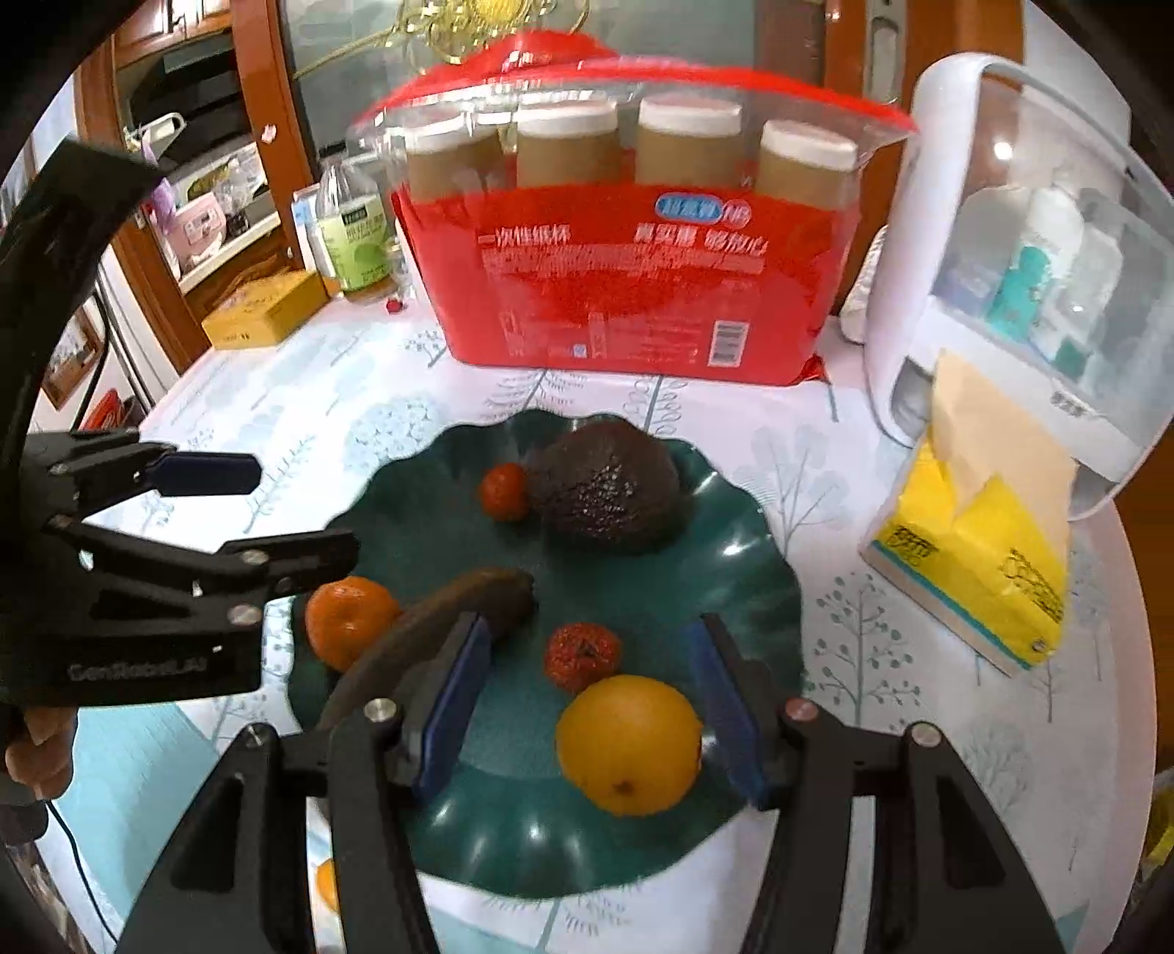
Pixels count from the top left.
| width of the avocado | 0.067 m |
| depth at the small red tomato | 0.225 m |
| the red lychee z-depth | 0.166 m |
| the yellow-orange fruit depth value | 0.127 m |
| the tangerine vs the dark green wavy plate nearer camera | the tangerine |
